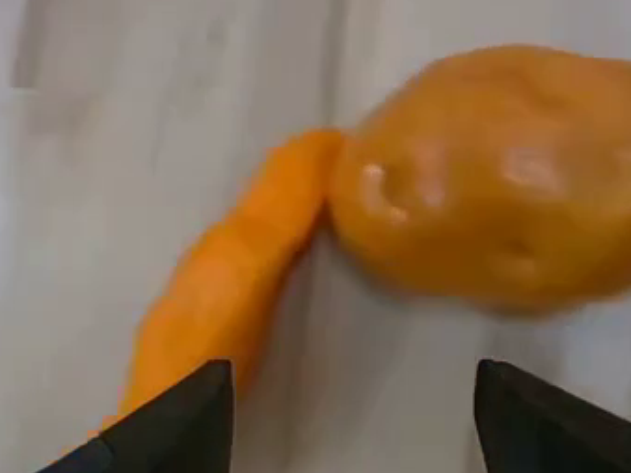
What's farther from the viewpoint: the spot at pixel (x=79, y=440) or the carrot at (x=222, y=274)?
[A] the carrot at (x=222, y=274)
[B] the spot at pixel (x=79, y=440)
B

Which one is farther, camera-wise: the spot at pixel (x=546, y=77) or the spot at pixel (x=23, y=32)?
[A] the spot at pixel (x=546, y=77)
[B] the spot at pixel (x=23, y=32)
B

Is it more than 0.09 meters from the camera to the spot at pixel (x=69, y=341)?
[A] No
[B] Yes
B

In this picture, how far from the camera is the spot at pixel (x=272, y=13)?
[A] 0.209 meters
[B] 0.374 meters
A

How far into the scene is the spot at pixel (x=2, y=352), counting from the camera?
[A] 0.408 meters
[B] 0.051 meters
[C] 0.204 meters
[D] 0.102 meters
C

